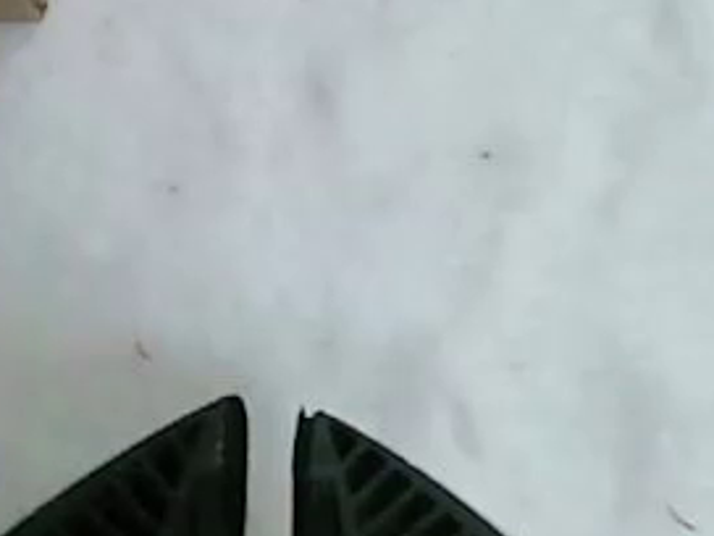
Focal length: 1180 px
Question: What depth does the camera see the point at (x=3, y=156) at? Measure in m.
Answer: 0.146 m or so.

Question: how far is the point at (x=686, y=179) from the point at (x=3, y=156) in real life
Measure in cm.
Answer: roughly 8.6 cm

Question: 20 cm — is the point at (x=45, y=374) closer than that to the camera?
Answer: Yes

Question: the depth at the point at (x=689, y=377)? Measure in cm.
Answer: It's 15.0 cm away.

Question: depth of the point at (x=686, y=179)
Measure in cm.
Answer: Its depth is about 15.3 cm.

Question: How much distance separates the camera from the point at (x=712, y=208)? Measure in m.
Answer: Depth: 0.153 m.

